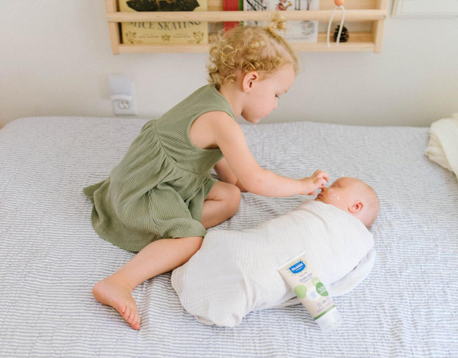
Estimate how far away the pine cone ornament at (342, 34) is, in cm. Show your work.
Edge pixels: (344, 25), (344, 42)
Real size: about 5.8 cm
Size in the image = 42 - 25 = 17 px
Focal length: about 420 px
Distance from the camera = focal length * real size / size in the image = 420 * 5.8 / 17 = 143.3 cm
